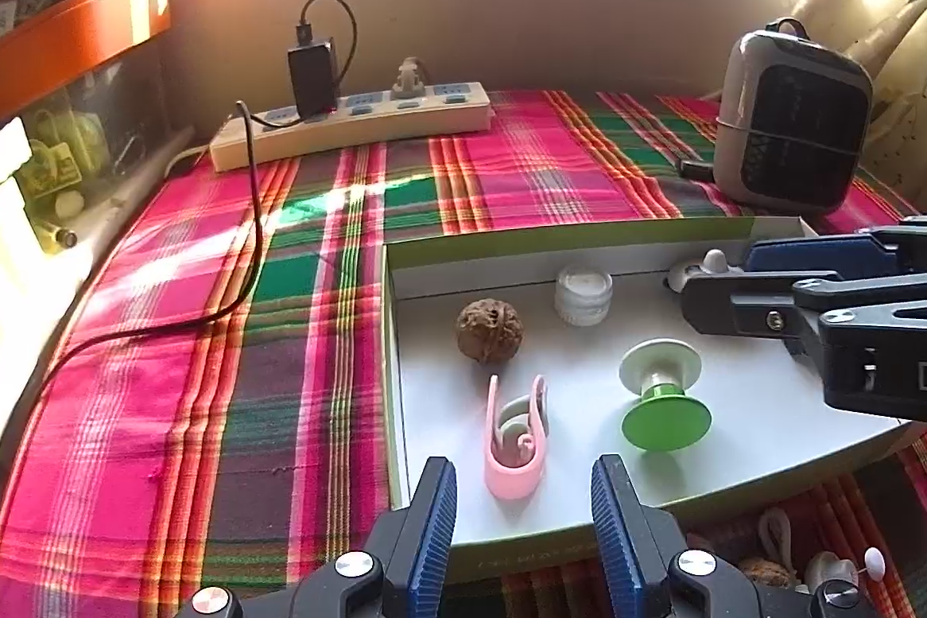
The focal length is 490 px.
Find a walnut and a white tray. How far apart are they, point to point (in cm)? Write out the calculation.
Walnut: pixel (489, 328), depth ≈ 19.6 cm
White tray: pixel (760, 441), depth ≈ 18.9 cm
Offset in the image plane ≈ 12.4 cm
Depth offset = 19.6 − 18.9 = 0.7 cm
Total distance = √(offset in the image plane² + depth offset²) = √(12.4² + 0.7²) = 12.4 cm
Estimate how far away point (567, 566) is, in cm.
15.4
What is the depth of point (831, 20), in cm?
42.2
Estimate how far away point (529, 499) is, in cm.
16.9
